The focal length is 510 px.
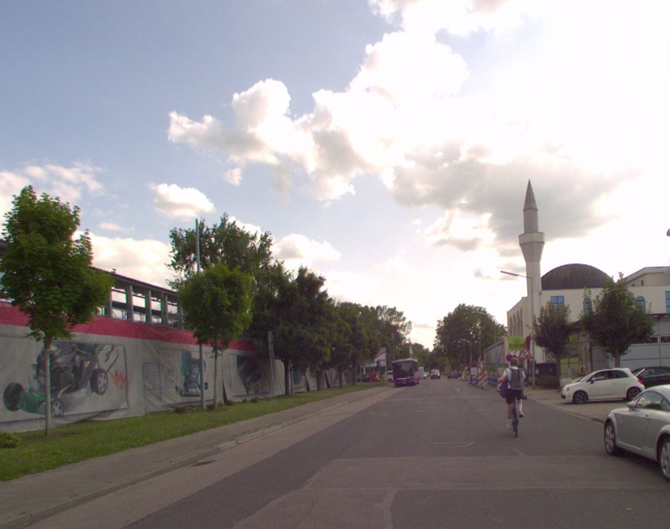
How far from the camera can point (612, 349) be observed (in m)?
27.5

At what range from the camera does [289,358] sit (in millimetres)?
33911

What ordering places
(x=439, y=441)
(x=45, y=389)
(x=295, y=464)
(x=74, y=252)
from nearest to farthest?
(x=295, y=464), (x=439, y=441), (x=74, y=252), (x=45, y=389)

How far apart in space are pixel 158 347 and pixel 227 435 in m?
10.6

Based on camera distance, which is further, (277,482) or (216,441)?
(216,441)

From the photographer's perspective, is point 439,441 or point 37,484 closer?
point 37,484

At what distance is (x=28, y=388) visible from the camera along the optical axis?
17957 mm

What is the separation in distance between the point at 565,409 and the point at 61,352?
18.6 meters

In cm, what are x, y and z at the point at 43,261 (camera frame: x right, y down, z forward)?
(-747, 11, 1538)

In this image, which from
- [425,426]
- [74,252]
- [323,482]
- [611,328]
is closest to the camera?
[323,482]

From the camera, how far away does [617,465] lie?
697 cm

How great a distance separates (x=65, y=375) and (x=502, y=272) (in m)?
28.8

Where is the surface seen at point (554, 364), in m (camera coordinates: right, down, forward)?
(20.19, 8.86, 43.81)

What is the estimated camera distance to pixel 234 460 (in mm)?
11174

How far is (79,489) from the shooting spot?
9007mm

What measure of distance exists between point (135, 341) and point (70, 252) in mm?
8440

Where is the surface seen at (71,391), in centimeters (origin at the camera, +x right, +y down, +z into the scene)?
(-918, 462, 1970)

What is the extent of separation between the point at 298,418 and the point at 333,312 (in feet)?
60.5

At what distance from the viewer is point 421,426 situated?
1378cm

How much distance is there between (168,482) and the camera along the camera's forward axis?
358 inches

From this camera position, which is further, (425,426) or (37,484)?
(425,426)

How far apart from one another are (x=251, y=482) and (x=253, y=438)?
773 cm

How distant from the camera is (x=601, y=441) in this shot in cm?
968
